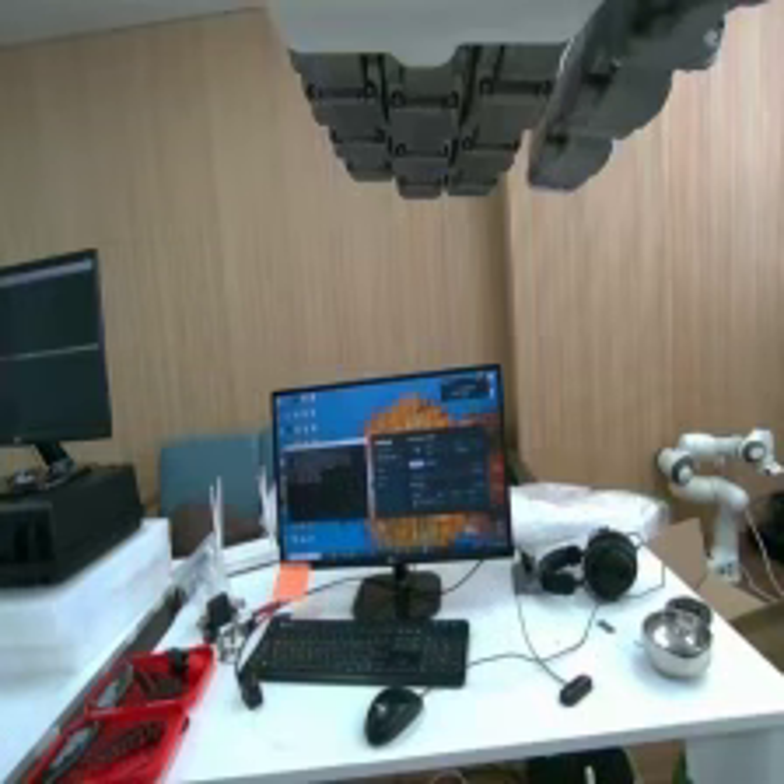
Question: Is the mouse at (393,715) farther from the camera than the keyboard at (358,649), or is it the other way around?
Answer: keyboard

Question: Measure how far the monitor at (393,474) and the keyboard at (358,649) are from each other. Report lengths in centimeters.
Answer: 29.2

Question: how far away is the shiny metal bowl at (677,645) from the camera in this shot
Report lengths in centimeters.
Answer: 80.8

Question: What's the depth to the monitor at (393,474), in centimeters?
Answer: 110.0

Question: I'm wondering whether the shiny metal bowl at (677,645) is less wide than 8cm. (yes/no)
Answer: no

